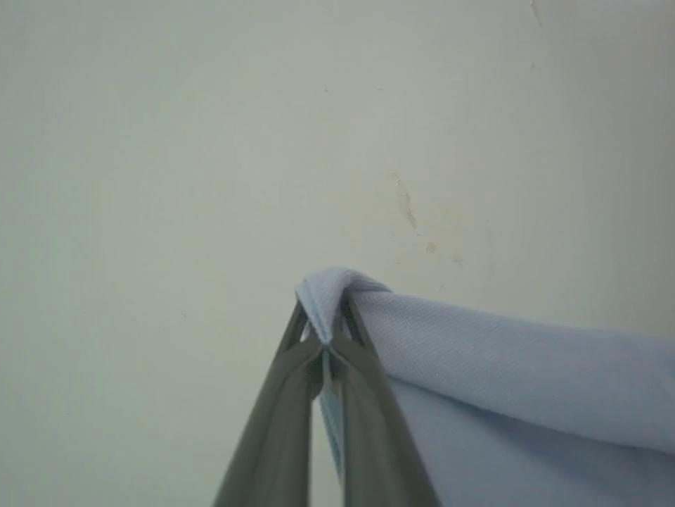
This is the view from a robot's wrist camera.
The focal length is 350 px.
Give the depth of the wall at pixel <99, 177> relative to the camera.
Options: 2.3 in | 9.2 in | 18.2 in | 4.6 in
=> 18.2 in
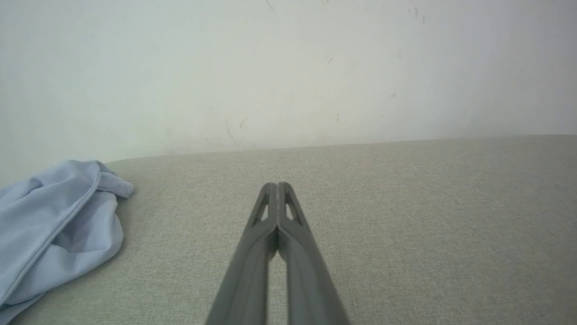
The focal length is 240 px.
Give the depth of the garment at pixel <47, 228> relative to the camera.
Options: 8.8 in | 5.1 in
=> 8.8 in
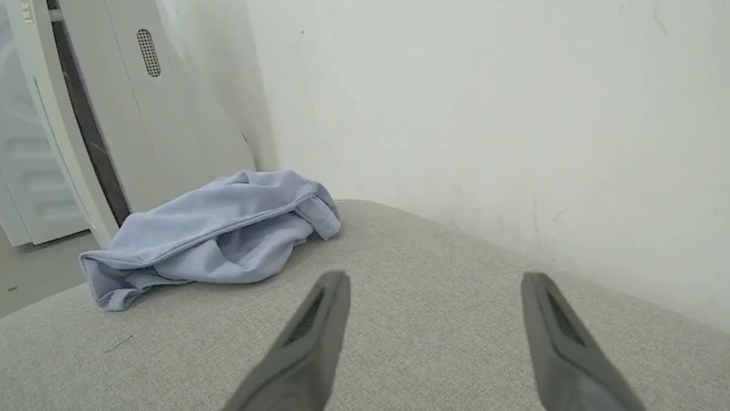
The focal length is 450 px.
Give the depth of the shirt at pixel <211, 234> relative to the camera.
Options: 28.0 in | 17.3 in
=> 17.3 in
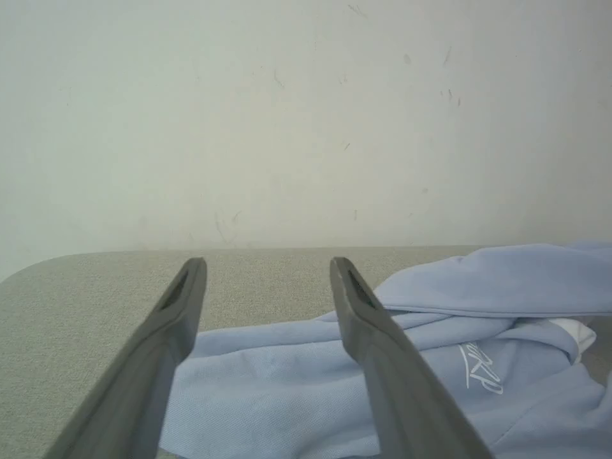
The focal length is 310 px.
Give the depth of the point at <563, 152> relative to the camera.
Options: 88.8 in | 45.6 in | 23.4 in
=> 23.4 in
